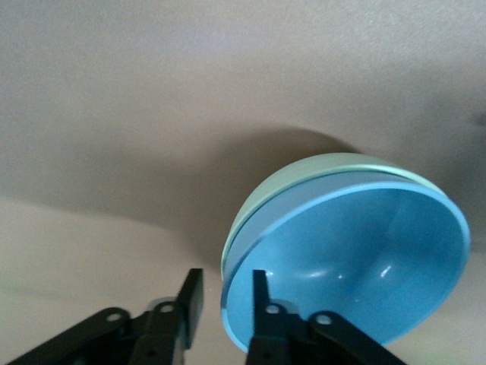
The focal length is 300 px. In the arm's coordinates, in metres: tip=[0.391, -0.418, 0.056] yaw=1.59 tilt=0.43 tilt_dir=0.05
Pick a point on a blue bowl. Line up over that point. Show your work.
Blue bowl: pixel (357, 259)
Spot straight below the gripper: (226, 297)
Offset right in the image ≈ 0.091 m
Offset up in the image ≈ -0.017 m (measured parallel to the ground, though from here the point appears above the landing spot)
Image right, in the arm's axes = (cos(yaw), sin(yaw)) = (cos(1.59), sin(1.59)) = (-0.019, 1.000)
Image up, in the arm's axes = (-sin(yaw), cos(yaw)) = (-1.000, -0.019)
Move = offset right × image right + offset up × image up = 0.091 × (-0.019, 1.000) + (-0.017) × (-1.000, -0.019) = (0.015, 0.091) m
Target = tip + move = (0.391, -0.418) + (0.015, 0.091) = (0.406, -0.327) m
Distance to move = √(0.015² + 0.091²) = 0.092 m
Lined up already (within 0.02 m)? 0.092 ≥ 0.02, so no
